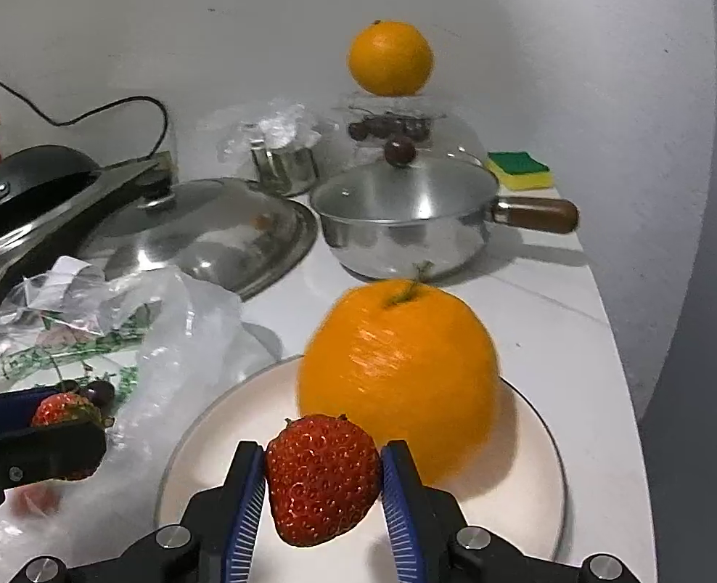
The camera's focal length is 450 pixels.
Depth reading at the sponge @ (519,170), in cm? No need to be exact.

~52 centimeters

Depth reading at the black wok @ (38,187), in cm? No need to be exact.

~55 centimeters

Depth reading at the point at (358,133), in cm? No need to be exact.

~52 centimeters

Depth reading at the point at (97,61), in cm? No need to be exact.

~64 centimeters

